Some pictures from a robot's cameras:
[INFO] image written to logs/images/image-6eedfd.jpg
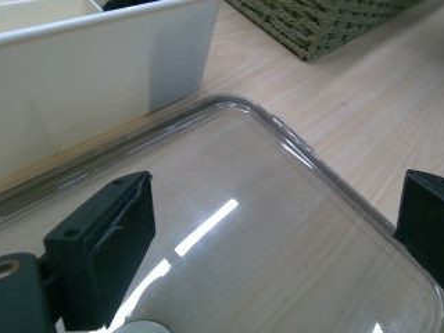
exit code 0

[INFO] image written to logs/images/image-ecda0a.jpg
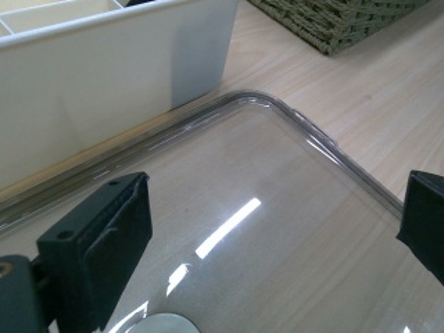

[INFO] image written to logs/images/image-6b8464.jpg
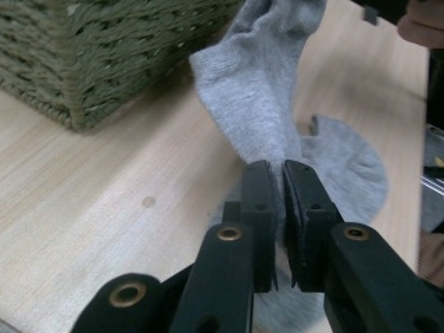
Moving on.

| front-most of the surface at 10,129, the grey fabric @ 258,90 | the grey fabric @ 258,90 |
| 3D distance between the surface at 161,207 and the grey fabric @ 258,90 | 7.5cm |
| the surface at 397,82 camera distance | 29.1cm |
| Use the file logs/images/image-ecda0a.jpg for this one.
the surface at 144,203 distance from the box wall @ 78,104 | 7.9cm |
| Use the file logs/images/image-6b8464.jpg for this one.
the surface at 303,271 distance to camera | 7.8cm |
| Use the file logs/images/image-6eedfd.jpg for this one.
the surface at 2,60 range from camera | 11.1cm |
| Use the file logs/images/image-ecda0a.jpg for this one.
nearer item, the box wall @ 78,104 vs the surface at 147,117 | the box wall @ 78,104 |
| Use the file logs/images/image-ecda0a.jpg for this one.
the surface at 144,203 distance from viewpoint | 9.2cm |
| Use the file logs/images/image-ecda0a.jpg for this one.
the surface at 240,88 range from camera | 22.3cm |
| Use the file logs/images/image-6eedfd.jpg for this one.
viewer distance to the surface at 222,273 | 15.0cm |
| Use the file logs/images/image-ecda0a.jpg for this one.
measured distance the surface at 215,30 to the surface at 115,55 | 5.9cm |
